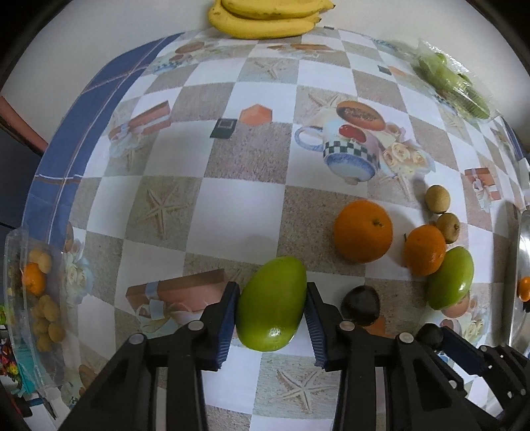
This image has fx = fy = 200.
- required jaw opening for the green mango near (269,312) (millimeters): 35
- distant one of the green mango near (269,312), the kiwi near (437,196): kiwi
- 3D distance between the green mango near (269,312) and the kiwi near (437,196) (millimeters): 162
